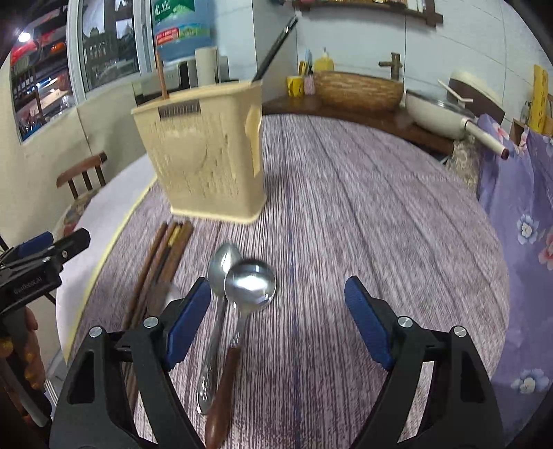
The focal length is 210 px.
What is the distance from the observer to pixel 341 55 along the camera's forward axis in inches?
31.81

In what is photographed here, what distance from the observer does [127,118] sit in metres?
0.721

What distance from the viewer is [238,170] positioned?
7.98 inches

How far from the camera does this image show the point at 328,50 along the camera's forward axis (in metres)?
0.815

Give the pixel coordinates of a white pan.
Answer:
(445, 114)

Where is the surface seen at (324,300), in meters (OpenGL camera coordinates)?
(0.042, -0.068, -0.175)

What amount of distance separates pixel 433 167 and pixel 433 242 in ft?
0.816

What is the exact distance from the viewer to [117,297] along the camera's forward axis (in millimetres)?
175

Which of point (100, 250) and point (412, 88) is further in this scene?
point (412, 88)

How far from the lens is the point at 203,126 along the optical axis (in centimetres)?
17.2

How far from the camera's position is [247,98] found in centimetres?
16.3

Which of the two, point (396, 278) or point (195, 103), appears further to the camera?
point (396, 278)

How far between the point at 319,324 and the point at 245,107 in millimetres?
195

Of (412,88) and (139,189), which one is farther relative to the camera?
(412,88)

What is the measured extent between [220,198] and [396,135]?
0.624 meters

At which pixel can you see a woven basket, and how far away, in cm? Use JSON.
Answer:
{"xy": [359, 90], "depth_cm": 57.8}

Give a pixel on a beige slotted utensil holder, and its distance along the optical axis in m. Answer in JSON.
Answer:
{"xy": [207, 162], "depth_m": 0.203}

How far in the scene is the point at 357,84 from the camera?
563mm

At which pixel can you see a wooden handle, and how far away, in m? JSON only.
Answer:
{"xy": [228, 373], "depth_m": 0.128}

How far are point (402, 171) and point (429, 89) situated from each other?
841 millimetres

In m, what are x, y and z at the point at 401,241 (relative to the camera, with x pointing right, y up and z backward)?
(0.145, -0.022, -0.217)
